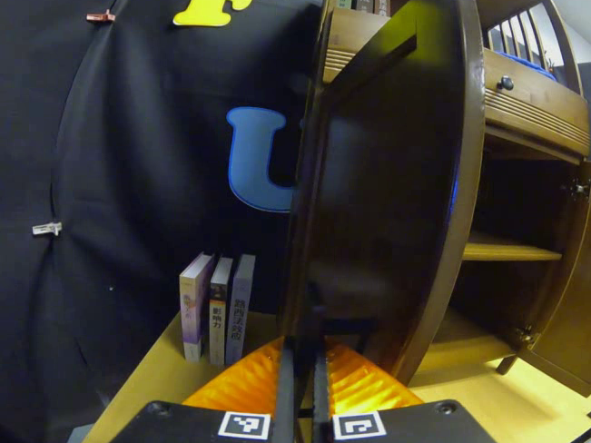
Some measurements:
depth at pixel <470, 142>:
0.08 m
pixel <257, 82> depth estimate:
0.72 m
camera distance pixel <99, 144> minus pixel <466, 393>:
0.21 m
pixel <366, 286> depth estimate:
0.16 m
